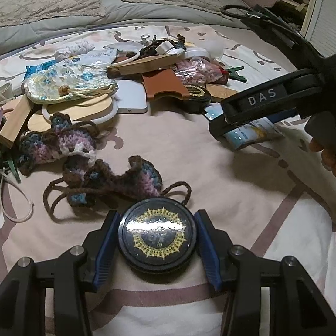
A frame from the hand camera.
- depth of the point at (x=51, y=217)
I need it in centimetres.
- Estimated at 11.3 cm.
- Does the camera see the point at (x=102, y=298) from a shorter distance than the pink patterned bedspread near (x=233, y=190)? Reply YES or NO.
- YES
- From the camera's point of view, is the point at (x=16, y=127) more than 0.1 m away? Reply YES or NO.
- YES
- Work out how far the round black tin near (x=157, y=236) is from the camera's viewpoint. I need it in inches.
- It's roughly 3.9 in from the lens.
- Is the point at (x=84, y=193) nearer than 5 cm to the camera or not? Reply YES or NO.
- NO
